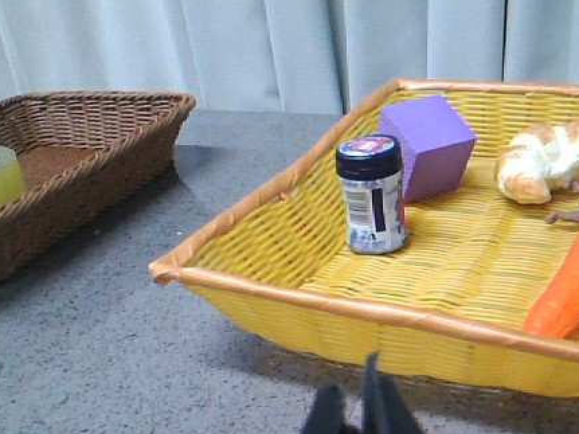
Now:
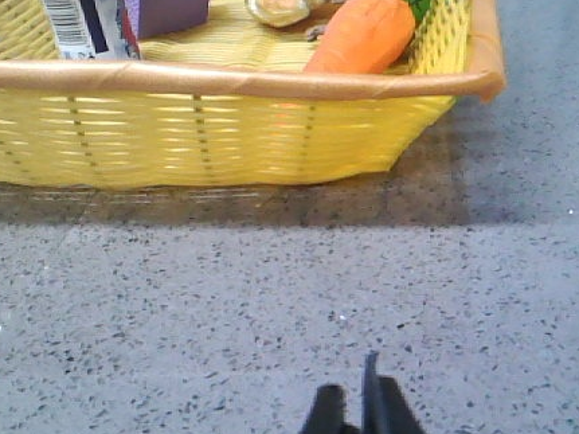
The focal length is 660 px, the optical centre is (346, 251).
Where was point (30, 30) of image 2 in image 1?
[326, 200]
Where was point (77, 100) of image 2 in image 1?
[385, 327]
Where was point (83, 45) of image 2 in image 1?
[368, 225]
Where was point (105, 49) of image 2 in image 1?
[383, 228]
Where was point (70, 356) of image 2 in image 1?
out of view
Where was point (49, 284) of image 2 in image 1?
out of view
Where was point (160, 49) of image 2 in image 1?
[418, 215]
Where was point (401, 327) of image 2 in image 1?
out of view
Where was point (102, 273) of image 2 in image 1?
out of view
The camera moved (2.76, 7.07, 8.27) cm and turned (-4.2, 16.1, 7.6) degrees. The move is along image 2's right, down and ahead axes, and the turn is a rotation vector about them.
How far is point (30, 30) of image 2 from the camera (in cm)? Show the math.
In image 1: (326, 200)
Lens distortion: small
Without the rotation = (326, 200) rotated by (4.2, -16.1, -7.6) degrees = (123, 163)
Shift in y = 163 - 30 = 133 px
Pixels from centre = 163 - 251 = -88 px
Depth = (focal length * move down - pixels from centre * move ahead) / shift = (660 * 7.07 - (-88) * 8.27) / 133 = (4666.2 - (-727.76)) / 133 = 5393.96 / 133 = 40.6 cm
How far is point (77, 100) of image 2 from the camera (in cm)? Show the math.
In image 1: (385, 327)
Lens distortion: small
Without the rotation = (385, 327) rotated by (4.2, -16.1, -7.6) degrees = (205, 286)
Shift in y = 286 - 100 = 186 px
Pixels from centre = 286 - 251 = 35 px
Depth = (focal length * move down - pixels from centre * move ahead) / shift = (660 * 7.07 - 35 * 8.27) / 186 = (4666.2 - 289.45) / 186 = 4376.75 / 186 = 23.5 cm
